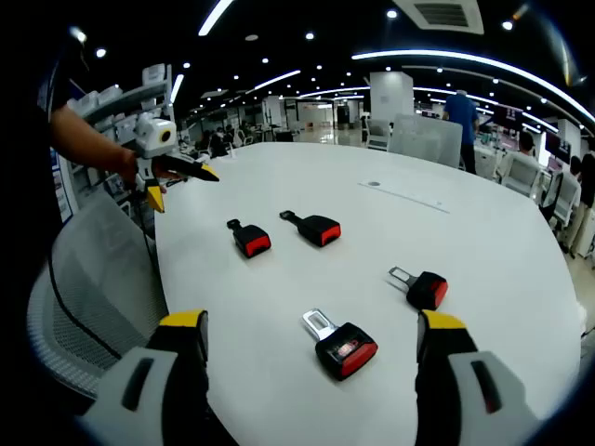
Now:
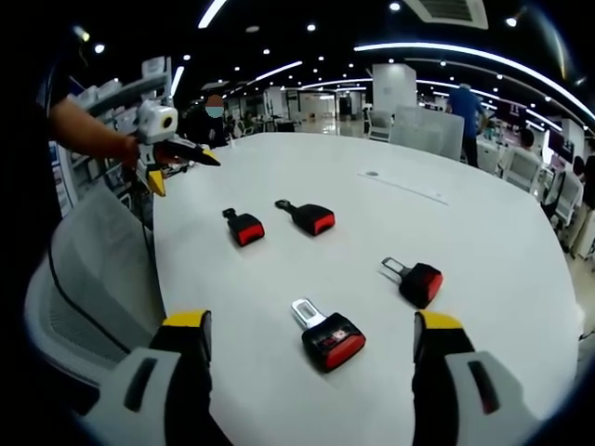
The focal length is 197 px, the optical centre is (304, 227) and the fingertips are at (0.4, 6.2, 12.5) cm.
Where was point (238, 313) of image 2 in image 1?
[248, 325]
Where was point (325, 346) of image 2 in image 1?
[339, 355]
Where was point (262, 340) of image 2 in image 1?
[274, 351]
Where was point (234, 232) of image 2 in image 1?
[241, 244]
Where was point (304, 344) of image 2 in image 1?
[318, 354]
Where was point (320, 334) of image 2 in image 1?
[334, 345]
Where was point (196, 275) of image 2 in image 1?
[202, 286]
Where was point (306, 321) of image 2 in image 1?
[318, 332]
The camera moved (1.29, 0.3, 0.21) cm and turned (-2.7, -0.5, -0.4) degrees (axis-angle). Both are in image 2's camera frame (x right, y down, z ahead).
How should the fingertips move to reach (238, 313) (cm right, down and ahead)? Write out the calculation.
Same point in image 1: (248, 325)
Lens distortion: too large to triangulate
Estimated depth ≈ 21.3 cm
Right of the camera ≈ -8.0 cm
Down from the camera ≈ 10.4 cm
Offset = (right, down, depth) − fingertips = (-8.0, 10.4, 21.3) − (0.4, 6.2, 12.5) = (-8.4, 4.2, 8.8) cm
Between the fingers? no
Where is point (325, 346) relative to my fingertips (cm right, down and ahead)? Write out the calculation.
Same point in image 1: (339, 355)
Lens distortion: too large to triangulate
Estimated depth ≈ 14.6 cm
Right of the camera ≈ 1.8 cm
Down from the camera ≈ 10.2 cm
Offset = (right, down, depth) − fingertips = (1.8, 10.2, 14.6) − (0.4, 6.2, 12.5) = (1.4, 4.0, 2.1) cm
Between the fingers? no
